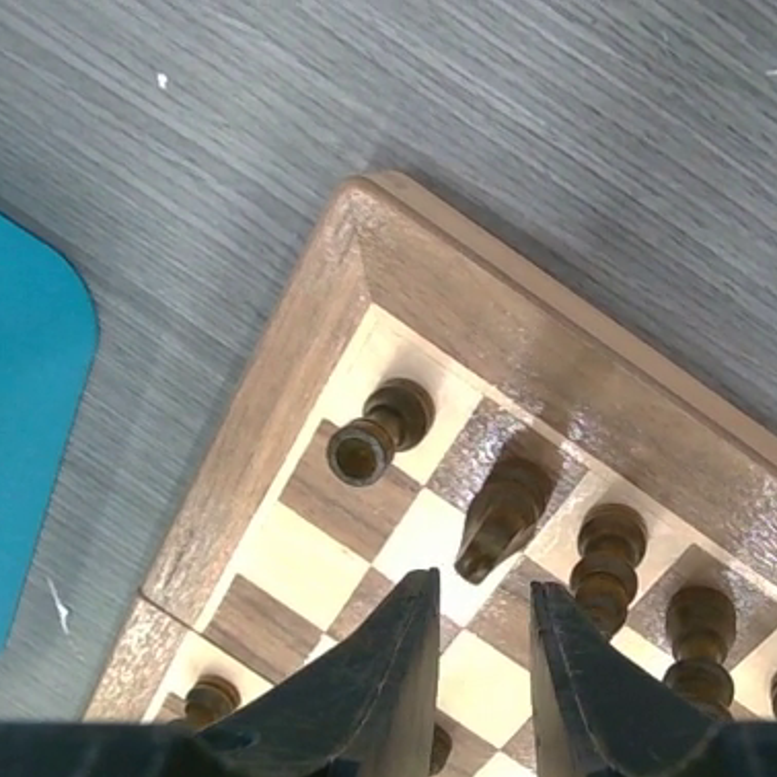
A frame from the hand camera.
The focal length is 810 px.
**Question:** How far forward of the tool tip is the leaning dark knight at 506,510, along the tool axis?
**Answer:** Roughly 2.6 centimeters ahead of the tips.

